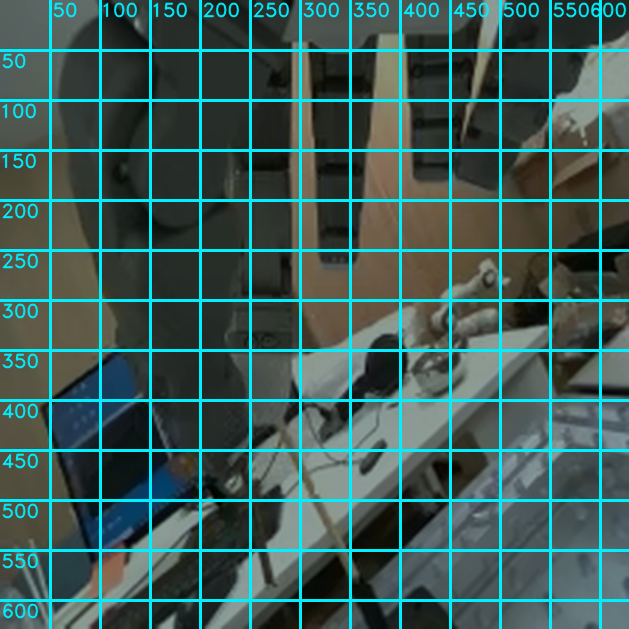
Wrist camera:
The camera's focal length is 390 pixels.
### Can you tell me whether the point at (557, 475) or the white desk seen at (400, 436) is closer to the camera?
The point at (557, 475).

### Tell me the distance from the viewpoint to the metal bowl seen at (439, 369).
27.2 inches.

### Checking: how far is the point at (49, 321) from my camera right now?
94.3 inches.

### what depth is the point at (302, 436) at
42.9 inches.

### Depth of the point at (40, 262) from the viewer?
95.3 inches.

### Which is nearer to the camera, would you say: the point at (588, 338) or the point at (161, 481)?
The point at (161, 481).

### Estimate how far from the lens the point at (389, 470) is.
23.2 inches.

